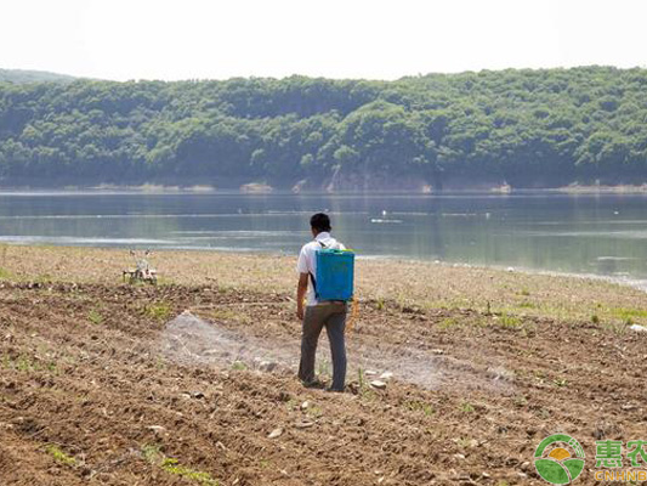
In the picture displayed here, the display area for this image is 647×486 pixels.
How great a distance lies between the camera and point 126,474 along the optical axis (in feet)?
29.0

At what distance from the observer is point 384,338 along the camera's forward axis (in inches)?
664

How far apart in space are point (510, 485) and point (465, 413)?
2554mm

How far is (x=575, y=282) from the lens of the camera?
39.0 meters

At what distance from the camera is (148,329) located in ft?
54.9

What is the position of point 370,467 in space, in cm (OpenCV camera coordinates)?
(40, 187, 933)

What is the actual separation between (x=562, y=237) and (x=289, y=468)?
61041mm

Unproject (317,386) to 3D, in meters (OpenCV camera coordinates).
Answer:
(-0.07, 1.67, 13.01)

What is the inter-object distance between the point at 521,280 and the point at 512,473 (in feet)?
96.9

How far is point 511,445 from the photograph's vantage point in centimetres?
1013

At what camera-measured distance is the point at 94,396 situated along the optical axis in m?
10.9

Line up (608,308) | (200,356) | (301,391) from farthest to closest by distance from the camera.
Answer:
1. (608,308)
2. (200,356)
3. (301,391)

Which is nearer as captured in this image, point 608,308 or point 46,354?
point 46,354

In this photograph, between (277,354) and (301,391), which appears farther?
(277,354)

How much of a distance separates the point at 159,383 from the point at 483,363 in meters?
4.89

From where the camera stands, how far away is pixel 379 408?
1149cm

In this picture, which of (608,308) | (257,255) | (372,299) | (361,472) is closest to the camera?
(361,472)

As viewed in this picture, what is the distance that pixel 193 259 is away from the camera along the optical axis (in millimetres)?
41518

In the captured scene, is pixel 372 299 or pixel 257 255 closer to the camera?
pixel 372 299

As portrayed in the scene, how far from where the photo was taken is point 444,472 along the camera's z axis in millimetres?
9221

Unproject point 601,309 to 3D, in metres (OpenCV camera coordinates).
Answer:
(6.85, 1.63, 27.57)

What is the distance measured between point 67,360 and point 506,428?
5368mm

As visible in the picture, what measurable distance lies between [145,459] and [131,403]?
1562mm
